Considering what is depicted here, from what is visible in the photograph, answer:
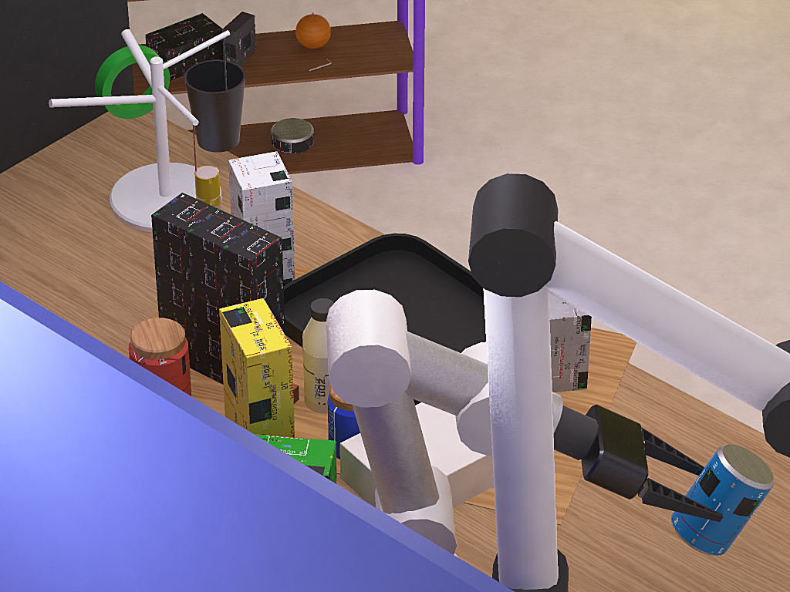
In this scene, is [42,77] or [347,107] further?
[347,107]

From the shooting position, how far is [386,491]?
8.978 feet

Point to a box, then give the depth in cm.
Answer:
[257, 370], 295.0 cm

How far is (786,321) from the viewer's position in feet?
14.842

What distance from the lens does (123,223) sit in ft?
11.246

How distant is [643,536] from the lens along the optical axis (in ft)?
9.665

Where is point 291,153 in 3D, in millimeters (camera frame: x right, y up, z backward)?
(-205, 281, -4923)

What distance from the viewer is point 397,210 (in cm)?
479.3

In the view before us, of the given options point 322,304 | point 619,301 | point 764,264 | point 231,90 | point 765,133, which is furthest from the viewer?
point 765,133

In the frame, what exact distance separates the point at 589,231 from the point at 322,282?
1495 millimetres

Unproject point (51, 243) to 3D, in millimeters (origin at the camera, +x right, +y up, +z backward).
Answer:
(-469, 72, -3398)

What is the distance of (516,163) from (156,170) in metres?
1.522

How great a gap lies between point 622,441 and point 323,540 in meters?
0.504

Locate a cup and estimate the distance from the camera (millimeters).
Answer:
(216, 103), 3431 millimeters

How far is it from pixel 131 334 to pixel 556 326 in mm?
525

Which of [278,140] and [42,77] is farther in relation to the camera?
[278,140]

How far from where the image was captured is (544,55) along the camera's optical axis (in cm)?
522.4

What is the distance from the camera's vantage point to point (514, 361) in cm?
246.3

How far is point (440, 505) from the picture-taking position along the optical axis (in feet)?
9.077
